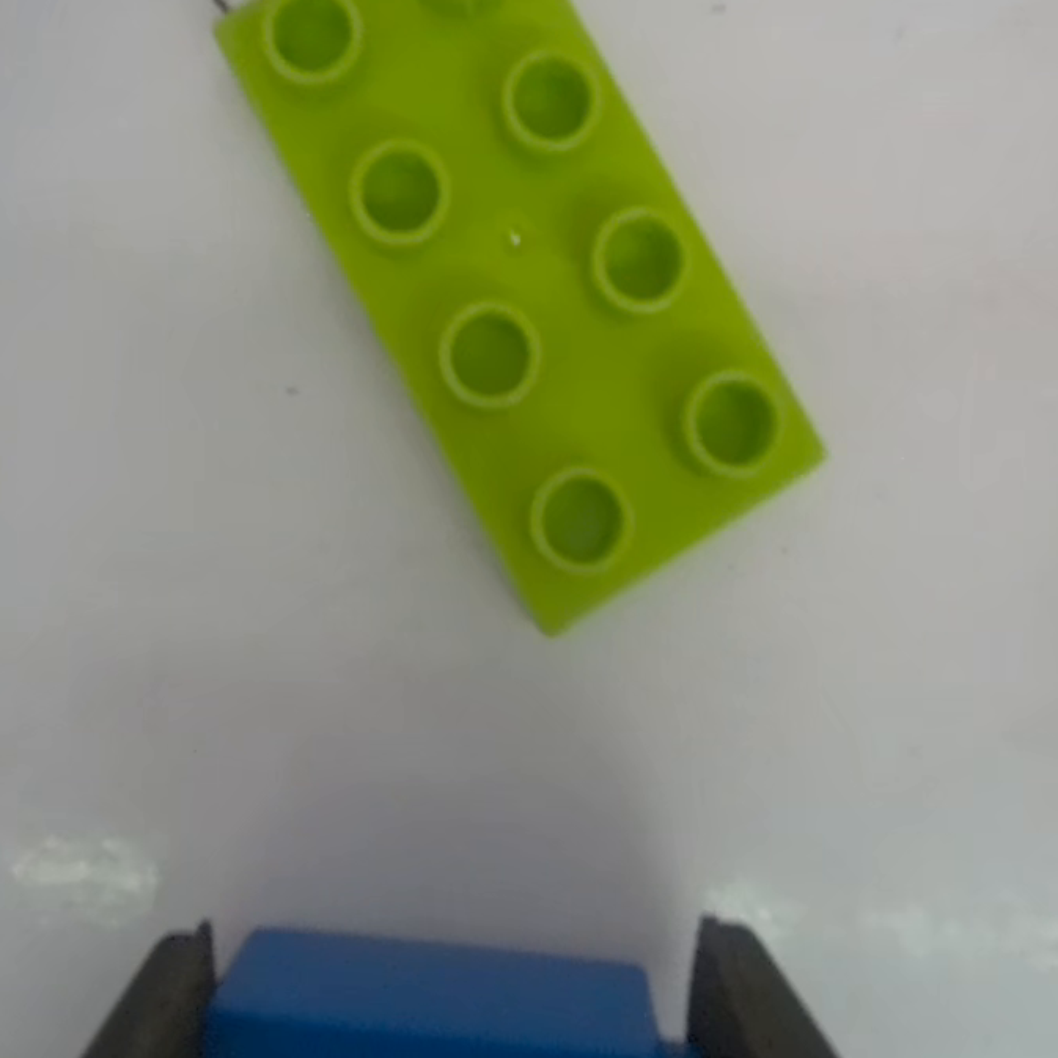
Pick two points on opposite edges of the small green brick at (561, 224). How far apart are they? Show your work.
Real size ~ 3.0 cm
Edges: (376, 331), (663, 167)
Size in pixels = sqrt((663 - 376)**2 + (331 - 167)**2) = 331 px
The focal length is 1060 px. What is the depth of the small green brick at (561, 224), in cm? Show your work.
Depth = focal length * real size / size in pixels = 1060 * 3.0 / 331 = 9.6 cm
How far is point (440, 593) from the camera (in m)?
0.106
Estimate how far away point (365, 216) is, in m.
0.096
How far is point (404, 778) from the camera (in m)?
0.105
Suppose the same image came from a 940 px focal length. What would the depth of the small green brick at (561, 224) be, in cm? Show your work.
Depth = focal length * real size / size in pixels = 940 * 3.0 / 331 = 8.5 cm
